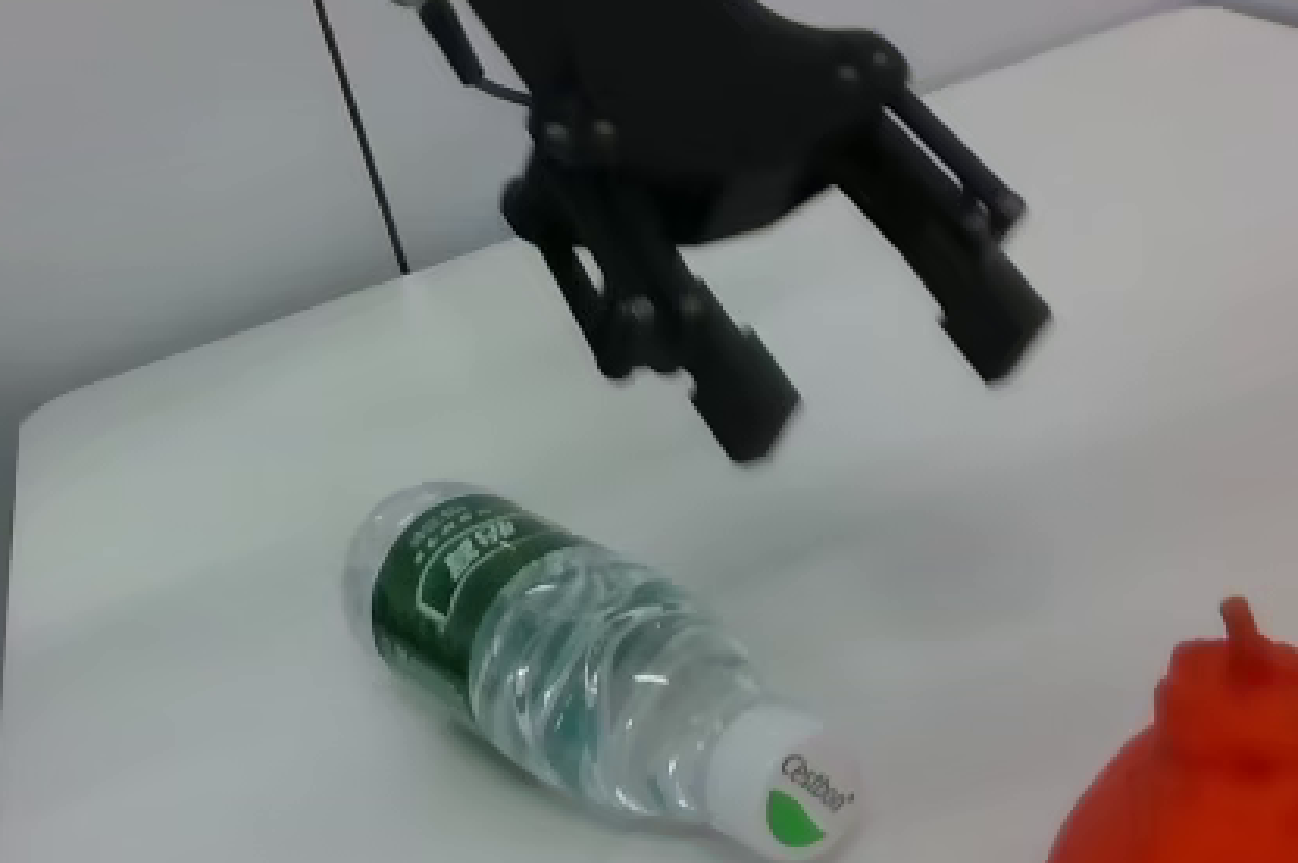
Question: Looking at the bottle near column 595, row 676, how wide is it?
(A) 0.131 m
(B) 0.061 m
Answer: B

